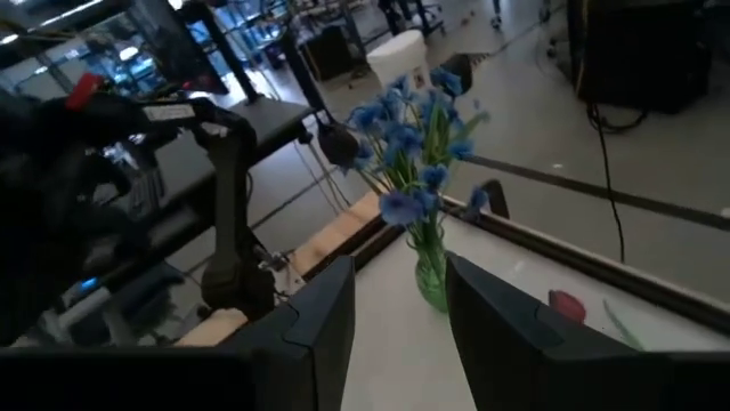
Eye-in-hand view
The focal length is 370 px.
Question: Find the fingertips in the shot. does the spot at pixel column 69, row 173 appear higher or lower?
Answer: higher

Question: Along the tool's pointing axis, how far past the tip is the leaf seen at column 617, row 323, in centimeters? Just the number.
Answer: 26.0

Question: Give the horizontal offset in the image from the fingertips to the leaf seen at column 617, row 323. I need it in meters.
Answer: right: 0.281

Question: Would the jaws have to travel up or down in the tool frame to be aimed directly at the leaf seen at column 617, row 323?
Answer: down

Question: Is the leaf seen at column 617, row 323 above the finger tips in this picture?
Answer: no

